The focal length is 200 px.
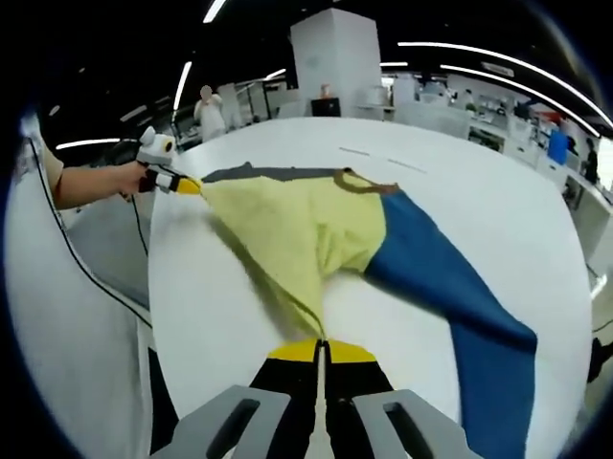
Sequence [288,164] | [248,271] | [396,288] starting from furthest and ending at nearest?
1. [288,164]
2. [248,271]
3. [396,288]

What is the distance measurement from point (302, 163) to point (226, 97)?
5617 millimetres

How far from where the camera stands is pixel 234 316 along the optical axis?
188mm

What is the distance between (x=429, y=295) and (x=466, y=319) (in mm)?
47

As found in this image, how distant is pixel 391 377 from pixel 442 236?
0.188 metres

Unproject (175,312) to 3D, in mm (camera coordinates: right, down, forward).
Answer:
(-171, 82, 195)

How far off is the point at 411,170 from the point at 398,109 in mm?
829

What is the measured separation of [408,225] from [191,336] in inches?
11.54

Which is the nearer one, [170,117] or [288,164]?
[288,164]

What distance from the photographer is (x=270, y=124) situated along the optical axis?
1.317 m

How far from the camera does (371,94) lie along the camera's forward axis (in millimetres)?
2059

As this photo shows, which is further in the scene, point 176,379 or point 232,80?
point 232,80

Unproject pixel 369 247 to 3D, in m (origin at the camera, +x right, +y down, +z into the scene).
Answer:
(0.055, 0.002, 0.207)

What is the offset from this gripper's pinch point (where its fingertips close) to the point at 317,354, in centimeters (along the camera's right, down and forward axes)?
(-1.1, -0.4, -4.2)

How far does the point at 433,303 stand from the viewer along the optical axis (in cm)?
16.3

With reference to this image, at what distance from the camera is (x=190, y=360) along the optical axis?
14.9 centimetres

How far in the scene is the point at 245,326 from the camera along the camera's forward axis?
0.586ft

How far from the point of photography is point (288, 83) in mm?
2872

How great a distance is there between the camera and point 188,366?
143 mm

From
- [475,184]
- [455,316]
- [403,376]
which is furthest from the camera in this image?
[475,184]

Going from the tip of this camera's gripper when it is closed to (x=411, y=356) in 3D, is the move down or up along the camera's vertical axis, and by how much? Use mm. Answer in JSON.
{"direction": "down", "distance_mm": 37}

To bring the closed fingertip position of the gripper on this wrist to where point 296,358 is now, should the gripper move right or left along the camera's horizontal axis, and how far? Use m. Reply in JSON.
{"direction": "left", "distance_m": 0.020}

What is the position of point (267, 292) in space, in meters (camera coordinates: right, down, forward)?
(-0.051, 0.050, 0.209)

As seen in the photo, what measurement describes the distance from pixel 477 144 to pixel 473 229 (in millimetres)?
718

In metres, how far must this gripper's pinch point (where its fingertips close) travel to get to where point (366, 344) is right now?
0.050

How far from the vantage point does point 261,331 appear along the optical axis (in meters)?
0.174

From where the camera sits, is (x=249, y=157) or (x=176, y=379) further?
(x=249, y=157)
